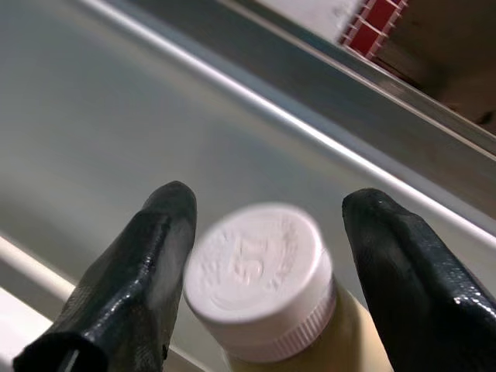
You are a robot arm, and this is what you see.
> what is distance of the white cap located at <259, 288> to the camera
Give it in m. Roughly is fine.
0.07 m
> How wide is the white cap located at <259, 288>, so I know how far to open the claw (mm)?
35 mm
